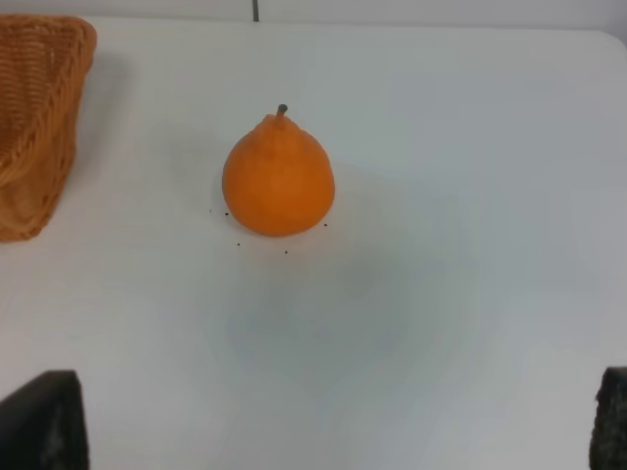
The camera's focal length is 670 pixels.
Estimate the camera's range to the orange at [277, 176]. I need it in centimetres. 46.2
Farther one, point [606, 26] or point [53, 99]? point [606, 26]
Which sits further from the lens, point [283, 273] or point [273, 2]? point [273, 2]
